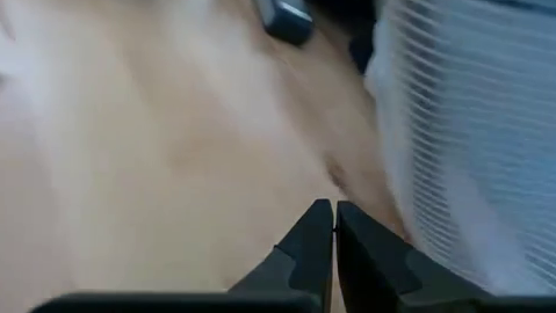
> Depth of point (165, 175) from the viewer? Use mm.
145 millimetres or so.
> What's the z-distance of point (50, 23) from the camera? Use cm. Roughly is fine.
Looks like 17 centimetres.
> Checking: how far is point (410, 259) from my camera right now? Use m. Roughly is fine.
About 0.07 metres.
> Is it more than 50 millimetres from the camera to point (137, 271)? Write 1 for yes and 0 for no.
1
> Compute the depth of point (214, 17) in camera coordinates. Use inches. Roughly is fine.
Looks like 10 inches.
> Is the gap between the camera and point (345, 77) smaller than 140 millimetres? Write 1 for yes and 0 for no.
0
